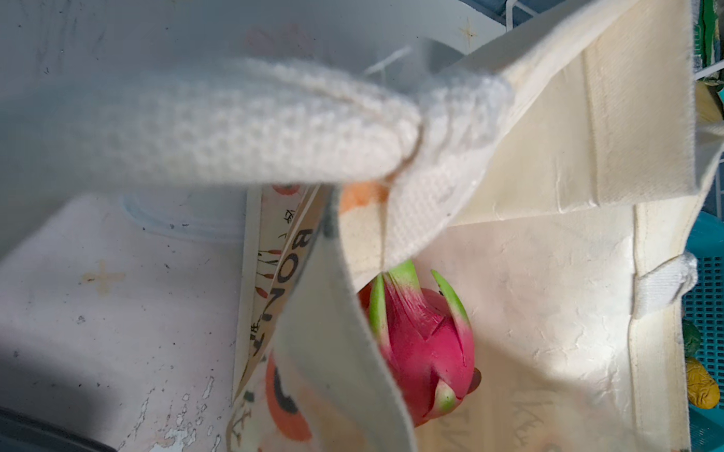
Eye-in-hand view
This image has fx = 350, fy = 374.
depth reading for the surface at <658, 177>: 119 millimetres.
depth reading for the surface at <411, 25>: 432 millimetres.
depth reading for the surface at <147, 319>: 276 millimetres.
